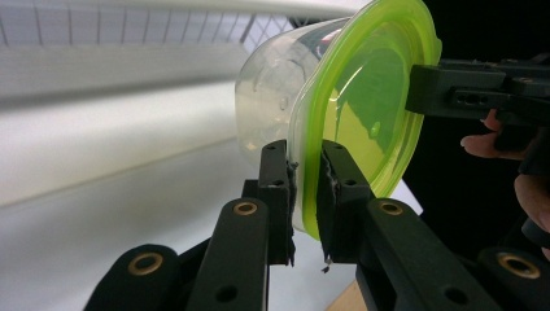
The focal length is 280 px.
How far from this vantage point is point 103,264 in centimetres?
23.1

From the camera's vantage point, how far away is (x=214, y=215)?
0.30 m

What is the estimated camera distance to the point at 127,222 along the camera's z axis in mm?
255

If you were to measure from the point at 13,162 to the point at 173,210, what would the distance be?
131 mm

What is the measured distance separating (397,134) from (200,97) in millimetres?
260

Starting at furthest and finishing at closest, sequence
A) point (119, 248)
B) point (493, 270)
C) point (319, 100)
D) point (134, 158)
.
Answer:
point (134, 158) → point (119, 248) → point (319, 100) → point (493, 270)

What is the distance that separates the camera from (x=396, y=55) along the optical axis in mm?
129

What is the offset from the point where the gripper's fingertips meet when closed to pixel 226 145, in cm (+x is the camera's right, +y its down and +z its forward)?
(-7.0, -2.0, 23.7)

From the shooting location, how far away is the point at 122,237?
9.73 inches

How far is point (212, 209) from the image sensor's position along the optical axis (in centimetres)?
30.2

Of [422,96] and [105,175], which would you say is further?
[105,175]

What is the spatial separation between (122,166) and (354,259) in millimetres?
248

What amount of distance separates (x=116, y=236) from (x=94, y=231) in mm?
18

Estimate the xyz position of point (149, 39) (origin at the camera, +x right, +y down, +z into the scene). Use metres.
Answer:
(-0.158, -0.147, 0.353)

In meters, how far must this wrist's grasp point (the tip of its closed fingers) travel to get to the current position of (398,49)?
0.07

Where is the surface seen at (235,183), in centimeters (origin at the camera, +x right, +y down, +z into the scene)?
(-4.7, 3.2, 33.1)

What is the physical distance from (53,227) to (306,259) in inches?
9.76

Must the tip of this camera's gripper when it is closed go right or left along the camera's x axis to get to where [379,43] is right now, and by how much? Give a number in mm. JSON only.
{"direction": "right", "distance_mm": 36}

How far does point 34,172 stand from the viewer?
226mm

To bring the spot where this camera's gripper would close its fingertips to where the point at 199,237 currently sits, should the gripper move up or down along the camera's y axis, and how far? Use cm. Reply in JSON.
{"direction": "down", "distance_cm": 7.4}

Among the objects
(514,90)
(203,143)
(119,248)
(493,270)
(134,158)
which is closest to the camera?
(493,270)

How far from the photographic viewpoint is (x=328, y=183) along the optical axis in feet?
0.28

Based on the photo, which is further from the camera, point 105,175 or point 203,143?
point 203,143

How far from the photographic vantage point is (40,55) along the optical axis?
274 millimetres

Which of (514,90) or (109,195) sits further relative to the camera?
(109,195)

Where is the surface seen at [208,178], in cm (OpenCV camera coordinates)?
(-7.5, 2.5, 31.7)

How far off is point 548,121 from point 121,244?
0.963 feet
